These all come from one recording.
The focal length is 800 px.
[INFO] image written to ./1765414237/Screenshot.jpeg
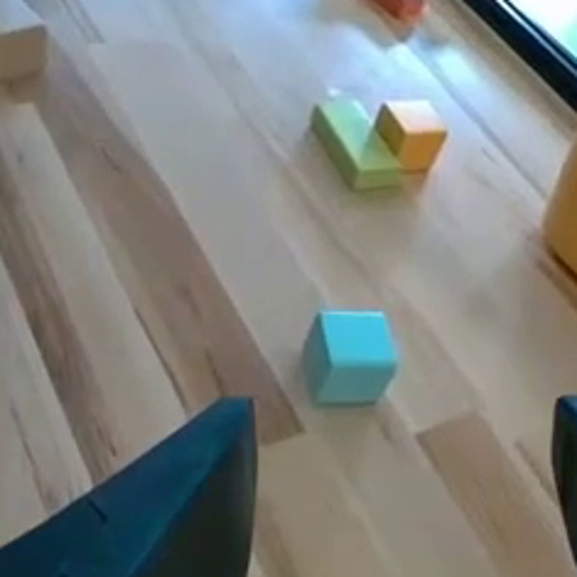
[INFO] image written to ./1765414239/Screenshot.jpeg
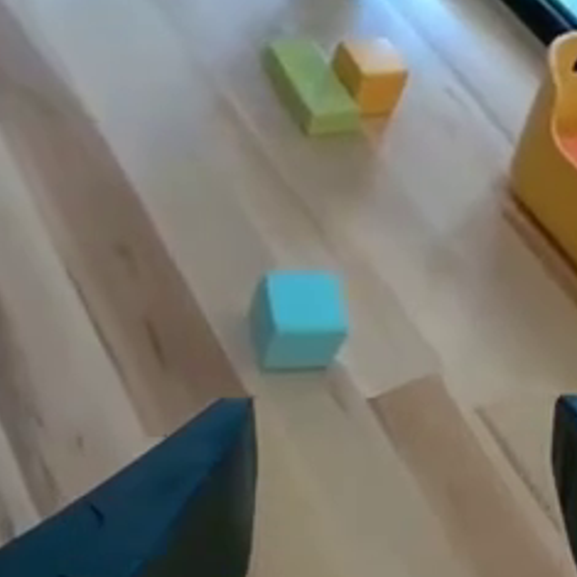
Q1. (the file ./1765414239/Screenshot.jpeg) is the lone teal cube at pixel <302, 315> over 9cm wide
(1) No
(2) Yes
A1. (1)

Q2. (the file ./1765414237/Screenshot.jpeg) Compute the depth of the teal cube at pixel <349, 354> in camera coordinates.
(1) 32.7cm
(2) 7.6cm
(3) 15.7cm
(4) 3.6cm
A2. (1)

